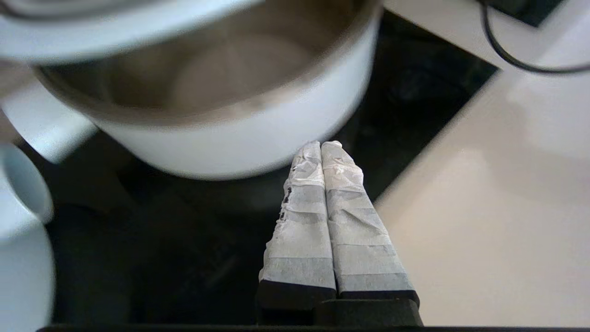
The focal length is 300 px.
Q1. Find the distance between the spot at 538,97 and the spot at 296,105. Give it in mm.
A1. 283 millimetres

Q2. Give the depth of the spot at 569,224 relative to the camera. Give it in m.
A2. 0.27 metres

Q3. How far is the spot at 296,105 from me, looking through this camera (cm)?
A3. 25 centimetres

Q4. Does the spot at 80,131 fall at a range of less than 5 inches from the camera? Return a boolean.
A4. false

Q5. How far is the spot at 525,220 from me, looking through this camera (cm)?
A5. 27 centimetres

